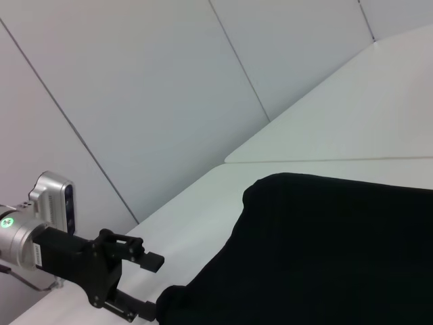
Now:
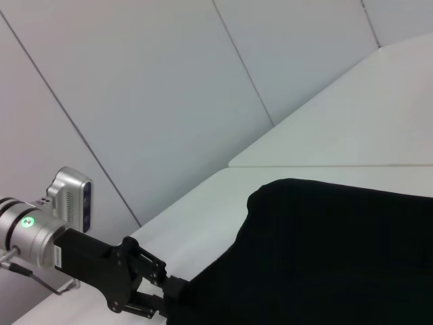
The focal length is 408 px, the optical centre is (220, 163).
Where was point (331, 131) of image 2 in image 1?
[327, 125]
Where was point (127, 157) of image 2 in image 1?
[123, 154]
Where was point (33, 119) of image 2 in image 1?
[28, 118]
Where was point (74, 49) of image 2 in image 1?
[68, 47]
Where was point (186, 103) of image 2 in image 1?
[181, 100]
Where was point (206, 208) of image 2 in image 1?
[203, 204]
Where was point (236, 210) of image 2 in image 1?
[232, 206]
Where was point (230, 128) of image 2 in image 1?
[226, 124]
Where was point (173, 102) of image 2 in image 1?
[168, 99]
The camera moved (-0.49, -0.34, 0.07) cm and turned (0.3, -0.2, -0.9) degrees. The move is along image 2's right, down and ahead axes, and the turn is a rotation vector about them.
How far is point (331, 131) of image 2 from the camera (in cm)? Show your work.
Same point in image 1: (327, 125)
Lens distortion: small
Corrected for the turn = (327, 125) rotated by (-0.3, 0.2, 0.9) degrees = (329, 129)
Parallax in x = 329 − 331 = -2 px, too small to triangulate
Depth ≈ 74.3 cm
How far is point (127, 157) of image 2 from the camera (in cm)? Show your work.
Same point in image 1: (123, 154)
Lens distortion: small
Corrected for the turn = (123, 154) rotated by (-0.3, 0.2, 0.9) degrees = (125, 155)
Parallax in x = 125 − 127 = -2 px, too small to triangulate
Depth ≈ 82.8 cm
